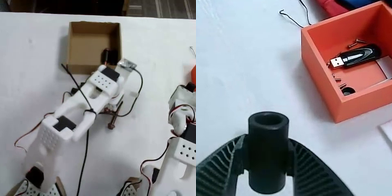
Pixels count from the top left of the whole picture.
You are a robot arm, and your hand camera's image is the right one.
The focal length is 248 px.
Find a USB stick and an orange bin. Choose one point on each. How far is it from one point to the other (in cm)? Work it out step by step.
USB stick: at (353, 58), depth ≈ 29.1 cm
Orange bin: at (369, 99), depth ≈ 24.4 cm
Difference across the image ≈ 4.9 cm
Depth difference = 29.1 − 24.4 = 4.7 cm
Distance = √(difference across the image² + depth difference²) = √(4.9² + 4.7²) = 6.8 cm
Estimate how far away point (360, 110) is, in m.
0.263
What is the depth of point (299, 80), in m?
0.302
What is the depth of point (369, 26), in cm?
29.9
